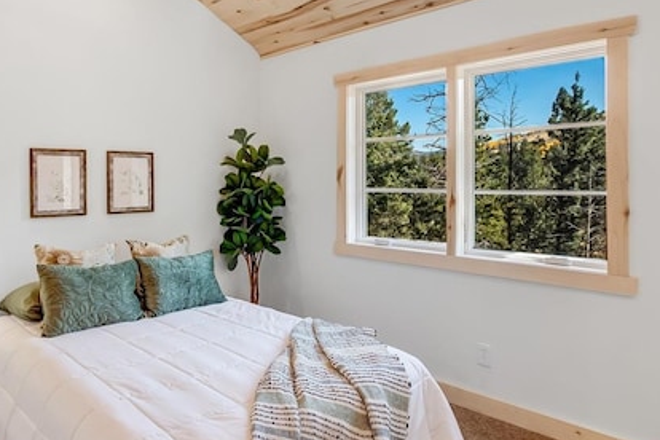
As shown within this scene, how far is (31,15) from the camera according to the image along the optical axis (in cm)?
285

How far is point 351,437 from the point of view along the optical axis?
1832 mm

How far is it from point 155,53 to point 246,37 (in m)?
0.89

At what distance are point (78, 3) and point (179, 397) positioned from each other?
8.97 ft

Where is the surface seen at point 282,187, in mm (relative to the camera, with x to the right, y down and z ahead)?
(-416, -285, 4186)

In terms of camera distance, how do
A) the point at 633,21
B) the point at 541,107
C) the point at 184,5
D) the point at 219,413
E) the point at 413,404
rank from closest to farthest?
1. the point at 219,413
2. the point at 413,404
3. the point at 633,21
4. the point at 541,107
5. the point at 184,5

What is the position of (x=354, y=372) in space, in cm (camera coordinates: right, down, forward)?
(9, 61, 209)

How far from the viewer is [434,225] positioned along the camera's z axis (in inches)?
137

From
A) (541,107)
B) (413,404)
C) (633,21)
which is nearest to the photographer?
(413,404)

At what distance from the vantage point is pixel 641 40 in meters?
2.56

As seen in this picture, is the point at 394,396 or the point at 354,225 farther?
the point at 354,225

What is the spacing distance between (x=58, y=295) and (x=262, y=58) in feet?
8.90

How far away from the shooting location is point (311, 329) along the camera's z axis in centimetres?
262

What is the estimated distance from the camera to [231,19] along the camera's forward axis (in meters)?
3.90

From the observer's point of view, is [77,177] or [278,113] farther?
[278,113]

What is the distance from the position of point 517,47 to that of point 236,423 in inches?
96.9

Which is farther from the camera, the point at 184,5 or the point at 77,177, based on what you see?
the point at 184,5

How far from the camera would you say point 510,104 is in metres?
3.14

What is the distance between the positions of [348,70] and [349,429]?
261 centimetres

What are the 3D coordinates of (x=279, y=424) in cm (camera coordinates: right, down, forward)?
(-18, 69, 171)

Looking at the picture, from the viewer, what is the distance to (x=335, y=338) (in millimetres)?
2488

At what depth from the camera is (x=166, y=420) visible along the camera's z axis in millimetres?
1686

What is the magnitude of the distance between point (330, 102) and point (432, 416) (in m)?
2.38
